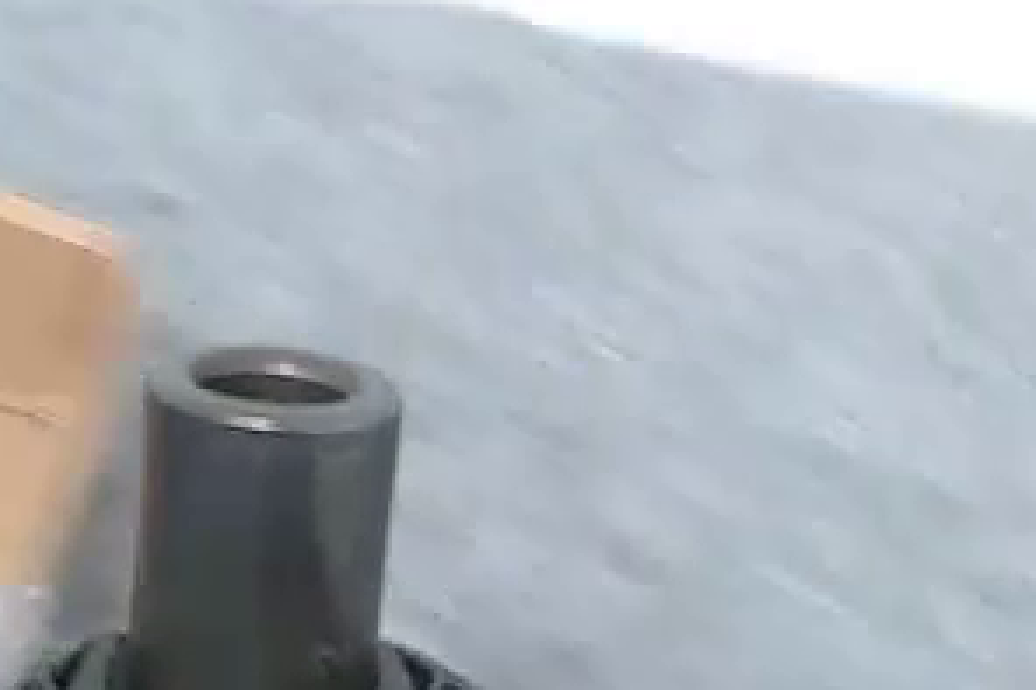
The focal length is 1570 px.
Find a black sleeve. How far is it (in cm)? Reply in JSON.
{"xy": [267, 576], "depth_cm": 10.9}
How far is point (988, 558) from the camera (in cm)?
31.1
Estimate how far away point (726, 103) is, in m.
0.41
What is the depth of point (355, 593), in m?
0.11
